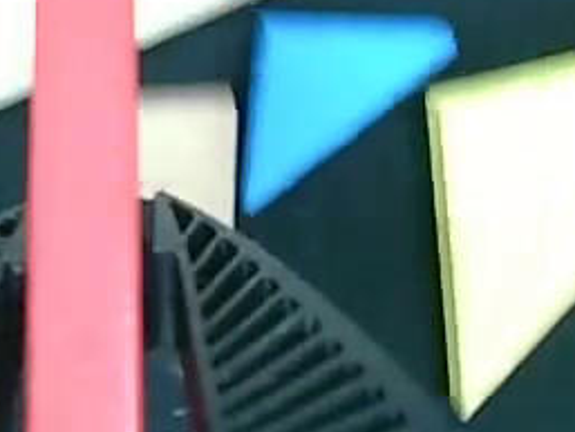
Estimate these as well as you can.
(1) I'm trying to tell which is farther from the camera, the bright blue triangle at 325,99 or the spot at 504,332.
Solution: The spot at 504,332.
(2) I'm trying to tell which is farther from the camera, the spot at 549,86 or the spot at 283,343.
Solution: The spot at 549,86.
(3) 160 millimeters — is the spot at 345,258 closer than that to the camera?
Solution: No.
